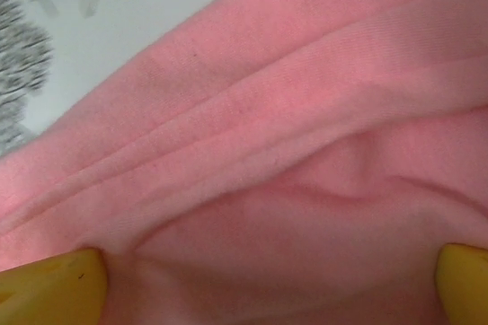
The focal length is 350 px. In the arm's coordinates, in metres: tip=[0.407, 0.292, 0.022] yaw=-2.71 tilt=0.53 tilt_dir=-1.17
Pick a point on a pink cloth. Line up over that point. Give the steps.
Pink cloth: at (271, 176)
Going straight down, the gripper lands at: (272, 264)
Error right in the image ≈ 0.001 m
Error up in the image ≈ 0.023 m
Image right, in the arm's axes = (cos(yaw), sin(yaw)) = (cos(-2.71), sin(-2.71)) = (-0.908, -0.418)
Image up, in the arm's axes = (-sin(yaw), cos(yaw)) = (0.418, -0.908)
Move = error right × image right + error up × image up = 0.001 × (-0.908, -0.418) + 0.023 × (0.418, -0.908) = (0.009, -0.021) m
Target = tip + move = (0.407, 0.292) + (0.009, -0.021) = (0.416, 0.271) m
Length of the move = √(0.009² + (-0.021)²) = 0.023 m
Lined up before the move (within 0.02 m)? 0.023 ≥ 0.02, so no
